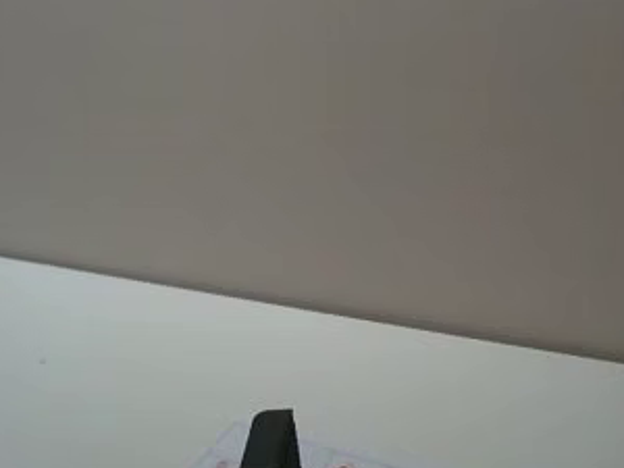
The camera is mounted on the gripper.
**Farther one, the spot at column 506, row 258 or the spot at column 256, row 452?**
The spot at column 506, row 258.

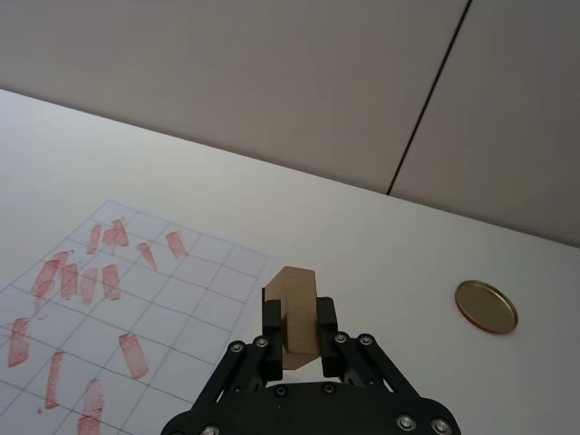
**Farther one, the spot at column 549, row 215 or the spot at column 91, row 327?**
The spot at column 549, row 215.

